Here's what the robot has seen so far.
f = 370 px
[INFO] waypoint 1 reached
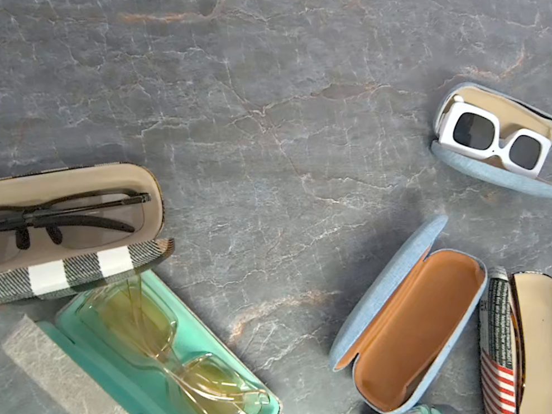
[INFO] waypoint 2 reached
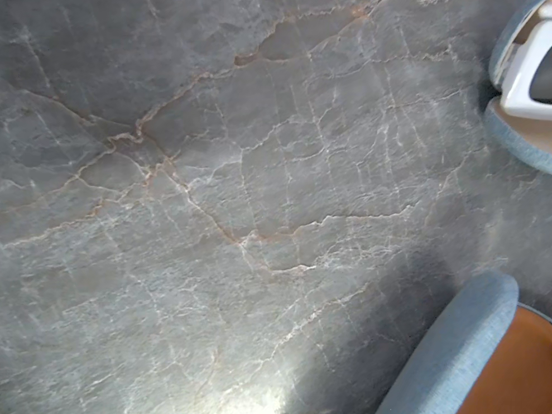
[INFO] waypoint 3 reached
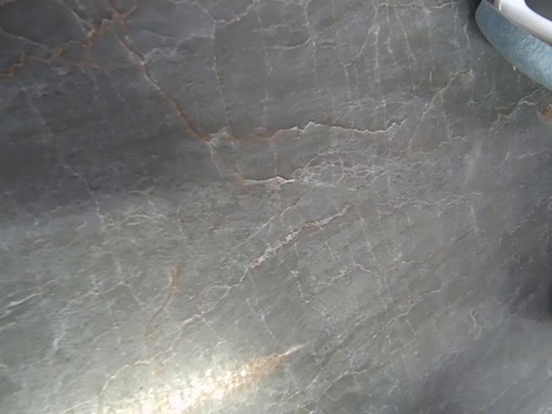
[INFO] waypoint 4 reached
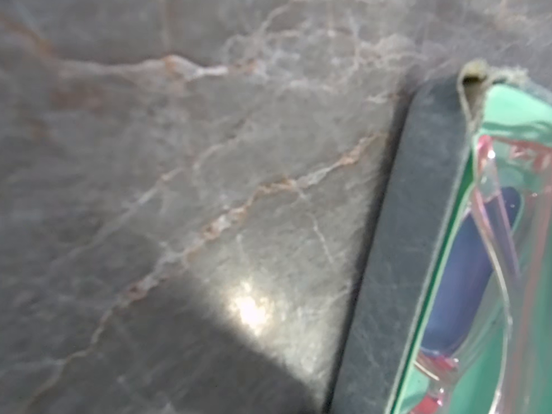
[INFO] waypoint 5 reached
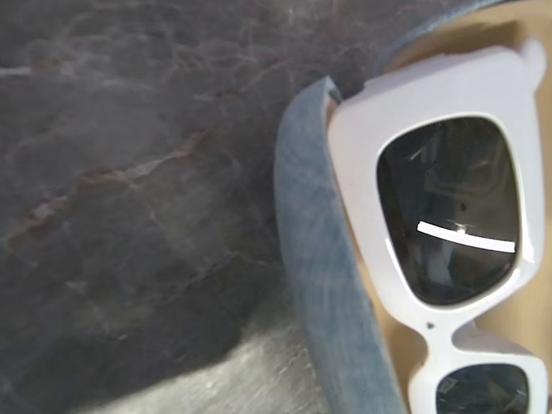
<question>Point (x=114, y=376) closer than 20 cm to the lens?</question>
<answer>yes</answer>
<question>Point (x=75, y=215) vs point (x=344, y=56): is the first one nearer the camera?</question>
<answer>yes</answer>
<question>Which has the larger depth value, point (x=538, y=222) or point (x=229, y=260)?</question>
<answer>point (x=229, y=260)</answer>
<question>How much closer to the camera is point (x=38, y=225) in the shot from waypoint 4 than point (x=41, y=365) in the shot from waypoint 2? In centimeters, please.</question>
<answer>10.9</answer>
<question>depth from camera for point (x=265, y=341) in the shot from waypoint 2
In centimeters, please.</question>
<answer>19.2</answer>
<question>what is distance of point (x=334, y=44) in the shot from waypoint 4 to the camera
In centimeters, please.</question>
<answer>7.2</answer>
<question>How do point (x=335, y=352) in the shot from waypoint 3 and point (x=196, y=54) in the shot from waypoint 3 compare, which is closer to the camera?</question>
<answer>point (x=196, y=54) in the shot from waypoint 3</answer>
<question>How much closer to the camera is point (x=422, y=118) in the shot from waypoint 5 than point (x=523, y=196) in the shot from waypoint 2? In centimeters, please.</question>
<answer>16.3</answer>
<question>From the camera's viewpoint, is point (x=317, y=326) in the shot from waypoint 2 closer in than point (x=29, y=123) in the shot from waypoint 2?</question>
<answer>no</answer>
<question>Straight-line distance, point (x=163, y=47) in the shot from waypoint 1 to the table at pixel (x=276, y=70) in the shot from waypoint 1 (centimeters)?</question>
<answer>10.1</answer>
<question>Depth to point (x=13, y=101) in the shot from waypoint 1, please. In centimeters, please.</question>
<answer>28.6</answer>
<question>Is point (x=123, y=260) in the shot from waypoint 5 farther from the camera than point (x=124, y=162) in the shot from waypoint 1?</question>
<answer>no</answer>
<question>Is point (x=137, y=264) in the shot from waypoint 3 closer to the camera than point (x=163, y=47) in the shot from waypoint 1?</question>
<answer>yes</answer>
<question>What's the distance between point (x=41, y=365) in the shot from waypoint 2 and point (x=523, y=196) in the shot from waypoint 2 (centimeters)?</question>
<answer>27.6</answer>
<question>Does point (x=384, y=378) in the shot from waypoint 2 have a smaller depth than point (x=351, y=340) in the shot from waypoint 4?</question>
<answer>no</answer>
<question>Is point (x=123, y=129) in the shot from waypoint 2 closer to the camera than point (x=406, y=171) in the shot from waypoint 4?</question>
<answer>no</answer>
